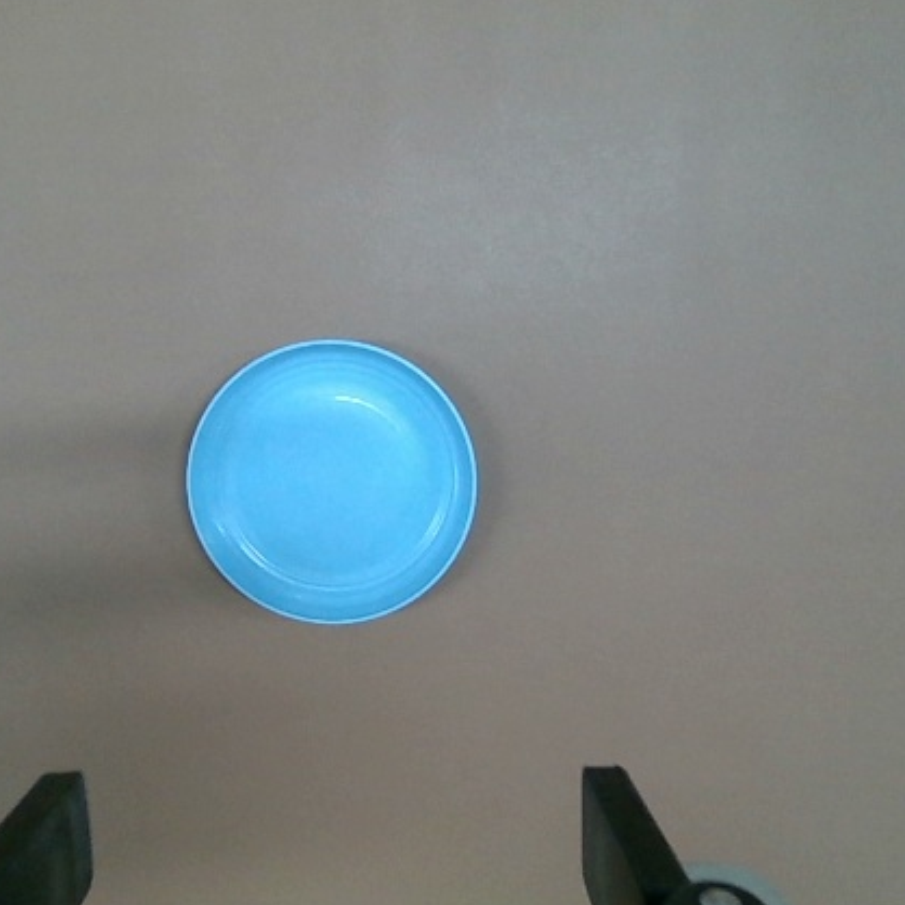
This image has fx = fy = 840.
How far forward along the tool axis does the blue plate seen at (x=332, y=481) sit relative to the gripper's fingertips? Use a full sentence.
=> The along-axis distance from the fingertips to the blue plate seen at (x=332, y=481) works out to 430 mm.
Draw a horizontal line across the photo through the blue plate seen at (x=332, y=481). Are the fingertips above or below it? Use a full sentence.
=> The fingertips appear below the blue plate seen at (x=332, y=481) in the photo.
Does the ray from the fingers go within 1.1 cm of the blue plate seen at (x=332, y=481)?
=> nope
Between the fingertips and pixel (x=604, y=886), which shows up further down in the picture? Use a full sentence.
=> In the picture, pixel (x=604, y=886) appears further down.
